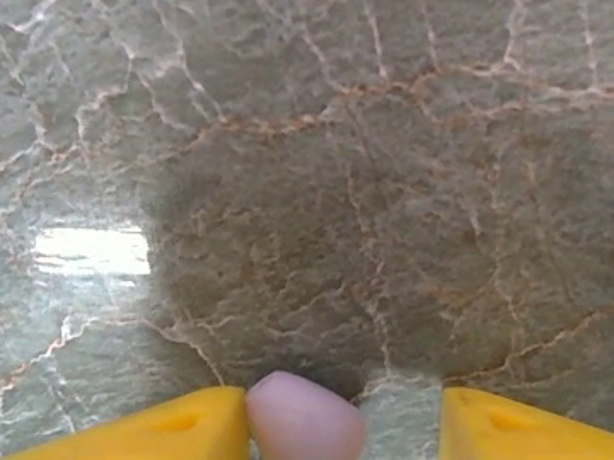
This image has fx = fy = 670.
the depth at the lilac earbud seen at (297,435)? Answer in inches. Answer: 3.4 in
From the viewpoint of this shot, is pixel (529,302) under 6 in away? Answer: Yes
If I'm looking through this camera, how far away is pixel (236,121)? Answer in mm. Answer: 78 mm
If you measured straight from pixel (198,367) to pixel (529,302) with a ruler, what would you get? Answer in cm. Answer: 4.6 cm
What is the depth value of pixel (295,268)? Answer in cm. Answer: 8.6 cm
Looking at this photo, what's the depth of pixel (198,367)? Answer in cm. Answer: 9.5 cm
